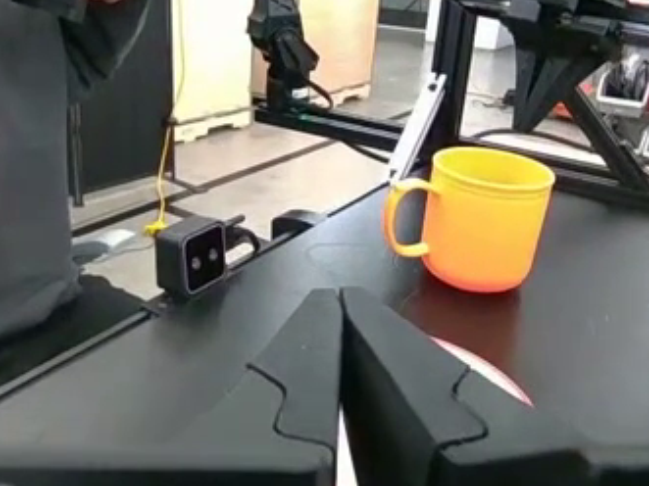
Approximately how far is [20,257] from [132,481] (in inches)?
28.37

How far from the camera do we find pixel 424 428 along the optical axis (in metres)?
0.063

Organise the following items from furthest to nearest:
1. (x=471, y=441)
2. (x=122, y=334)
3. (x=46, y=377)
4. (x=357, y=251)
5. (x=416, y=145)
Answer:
(x=416, y=145), (x=357, y=251), (x=122, y=334), (x=46, y=377), (x=471, y=441)

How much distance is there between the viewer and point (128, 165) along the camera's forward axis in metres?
2.634

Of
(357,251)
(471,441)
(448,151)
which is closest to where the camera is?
(471,441)

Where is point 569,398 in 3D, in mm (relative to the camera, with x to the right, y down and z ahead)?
(142, 91, 387)

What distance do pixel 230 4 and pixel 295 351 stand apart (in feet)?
11.755

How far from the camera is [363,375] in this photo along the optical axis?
8.4 centimetres

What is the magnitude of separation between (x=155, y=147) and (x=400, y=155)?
2164mm

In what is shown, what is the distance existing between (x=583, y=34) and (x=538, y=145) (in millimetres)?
448

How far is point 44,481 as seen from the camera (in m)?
0.033

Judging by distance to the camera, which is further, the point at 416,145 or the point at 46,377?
the point at 416,145

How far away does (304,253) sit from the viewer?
53.1cm

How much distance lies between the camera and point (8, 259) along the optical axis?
26.13 inches

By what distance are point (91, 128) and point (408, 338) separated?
2585 millimetres

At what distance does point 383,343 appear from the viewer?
82 mm

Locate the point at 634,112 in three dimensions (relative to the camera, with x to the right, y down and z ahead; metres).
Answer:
(1.130, -0.481, 2.383)

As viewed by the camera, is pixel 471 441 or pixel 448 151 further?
pixel 448 151

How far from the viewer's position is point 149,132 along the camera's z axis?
2.655 metres

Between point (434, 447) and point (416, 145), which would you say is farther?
point (416, 145)

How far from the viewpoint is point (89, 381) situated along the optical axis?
14.17 inches

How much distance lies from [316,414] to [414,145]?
69.4 cm

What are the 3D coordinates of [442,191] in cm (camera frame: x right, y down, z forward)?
(8.2, -3.7, 45.3)
